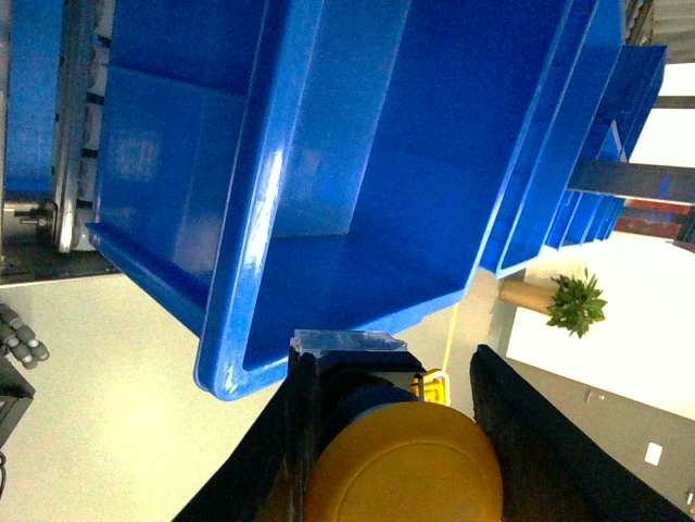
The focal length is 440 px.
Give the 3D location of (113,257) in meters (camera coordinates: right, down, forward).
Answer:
(-0.154, -0.007, 0.285)

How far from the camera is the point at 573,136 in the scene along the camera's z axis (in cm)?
72.5

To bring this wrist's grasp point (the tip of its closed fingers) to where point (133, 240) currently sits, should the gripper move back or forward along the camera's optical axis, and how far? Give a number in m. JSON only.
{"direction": "forward", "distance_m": 0.181}

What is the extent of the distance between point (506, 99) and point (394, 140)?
0.14m

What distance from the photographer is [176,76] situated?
23.0 centimetres

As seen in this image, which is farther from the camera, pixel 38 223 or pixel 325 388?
pixel 38 223

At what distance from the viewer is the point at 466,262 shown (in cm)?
47.0

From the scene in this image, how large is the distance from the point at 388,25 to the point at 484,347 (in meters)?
0.49

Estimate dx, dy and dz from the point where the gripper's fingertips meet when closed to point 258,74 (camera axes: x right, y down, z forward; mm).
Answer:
(-43, -96, 65)

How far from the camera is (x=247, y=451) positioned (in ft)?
0.21

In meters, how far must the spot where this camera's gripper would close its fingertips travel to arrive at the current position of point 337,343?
0.01

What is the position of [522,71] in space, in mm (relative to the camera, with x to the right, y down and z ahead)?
(168, -187, 411)

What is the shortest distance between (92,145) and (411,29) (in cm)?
36.1

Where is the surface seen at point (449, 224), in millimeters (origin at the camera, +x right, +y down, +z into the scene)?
(113, -47, 480)

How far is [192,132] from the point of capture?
0.22 metres

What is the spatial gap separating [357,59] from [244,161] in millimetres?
346

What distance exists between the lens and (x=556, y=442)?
6.7 centimetres

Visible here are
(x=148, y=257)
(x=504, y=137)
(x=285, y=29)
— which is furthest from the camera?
(x=504, y=137)

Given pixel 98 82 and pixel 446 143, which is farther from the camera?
pixel 446 143

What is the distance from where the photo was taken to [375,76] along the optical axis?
1.624 feet

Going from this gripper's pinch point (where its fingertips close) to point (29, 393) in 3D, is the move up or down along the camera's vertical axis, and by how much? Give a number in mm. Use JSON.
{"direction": "down", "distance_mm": 238}

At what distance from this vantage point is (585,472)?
64mm

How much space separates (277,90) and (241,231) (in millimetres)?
57

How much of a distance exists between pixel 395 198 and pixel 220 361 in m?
0.36

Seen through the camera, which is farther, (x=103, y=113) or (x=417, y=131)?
(x=417, y=131)

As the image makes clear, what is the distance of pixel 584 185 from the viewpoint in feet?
2.74

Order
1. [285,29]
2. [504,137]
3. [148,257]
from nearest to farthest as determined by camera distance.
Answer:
[285,29]
[148,257]
[504,137]
